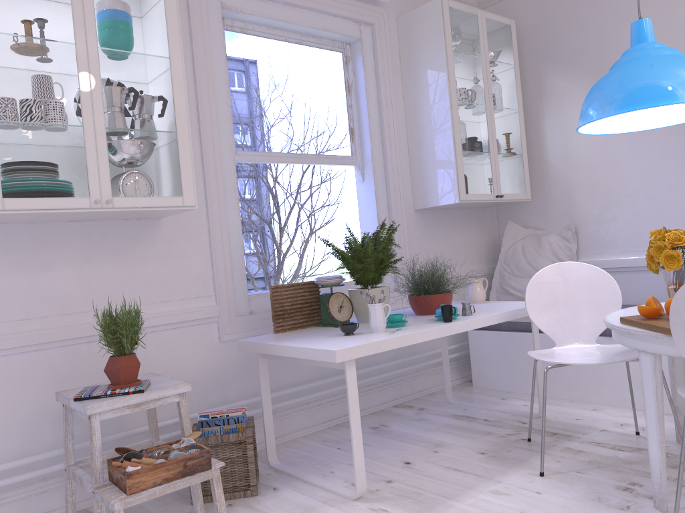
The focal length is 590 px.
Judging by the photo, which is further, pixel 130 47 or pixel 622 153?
pixel 622 153

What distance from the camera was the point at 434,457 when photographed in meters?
2.75

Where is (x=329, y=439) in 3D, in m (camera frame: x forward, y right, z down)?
(3.16, -0.07, 0.98)

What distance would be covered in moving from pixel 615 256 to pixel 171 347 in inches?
114

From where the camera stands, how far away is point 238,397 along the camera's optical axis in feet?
10.2

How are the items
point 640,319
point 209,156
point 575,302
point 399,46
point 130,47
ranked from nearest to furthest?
point 640,319 < point 130,47 < point 575,302 < point 209,156 < point 399,46

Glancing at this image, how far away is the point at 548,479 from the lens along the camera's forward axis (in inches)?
93.9

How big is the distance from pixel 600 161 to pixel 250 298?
252cm

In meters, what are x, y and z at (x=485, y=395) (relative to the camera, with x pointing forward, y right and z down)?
(3.76, 0.91, 0.88)

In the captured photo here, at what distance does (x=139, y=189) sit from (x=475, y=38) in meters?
2.58

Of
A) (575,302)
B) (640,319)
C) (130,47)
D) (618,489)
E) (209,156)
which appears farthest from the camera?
(209,156)

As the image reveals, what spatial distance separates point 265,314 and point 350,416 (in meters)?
1.07

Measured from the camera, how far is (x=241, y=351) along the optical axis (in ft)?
10.3

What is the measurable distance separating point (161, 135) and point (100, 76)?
1.05 feet

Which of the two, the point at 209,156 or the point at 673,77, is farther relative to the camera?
the point at 209,156

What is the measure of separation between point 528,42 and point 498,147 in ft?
3.02

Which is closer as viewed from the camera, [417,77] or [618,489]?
[618,489]

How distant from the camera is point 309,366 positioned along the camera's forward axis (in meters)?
3.41

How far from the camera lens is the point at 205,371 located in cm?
300

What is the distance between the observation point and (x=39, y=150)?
2.19 meters

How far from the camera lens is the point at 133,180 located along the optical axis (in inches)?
95.0

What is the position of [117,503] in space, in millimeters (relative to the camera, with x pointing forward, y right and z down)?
(1942, -737, 809)

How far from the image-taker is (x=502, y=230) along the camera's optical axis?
4632 mm
